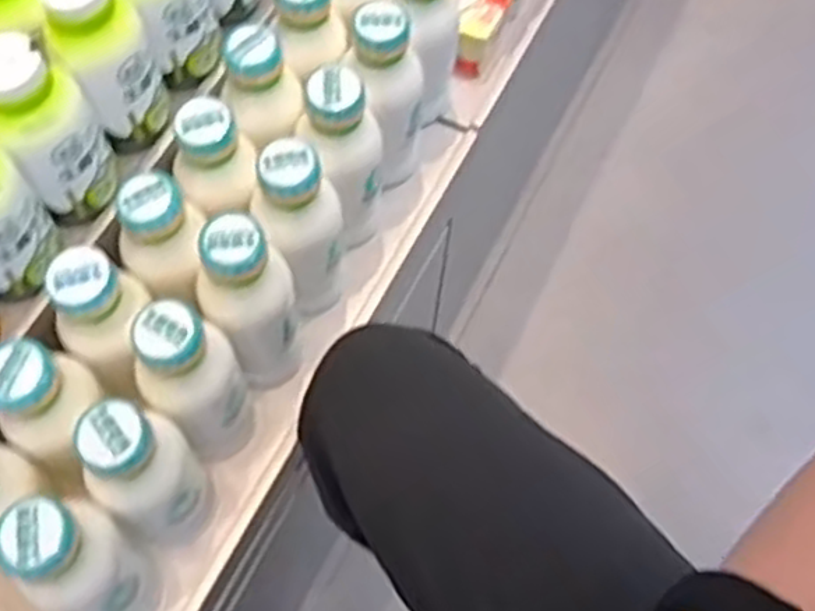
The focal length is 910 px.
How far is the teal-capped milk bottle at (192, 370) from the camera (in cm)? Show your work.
Opposite edges: (133, 321), (253, 432)
Actual size ≈ 10.6 cm
Size in pixels = √((253 - 133)² + (432 - 321)²) = 163 px
Distance = focal length × actual size / size in pixels = 910 × 10.6 / 163 = 59.2 cm
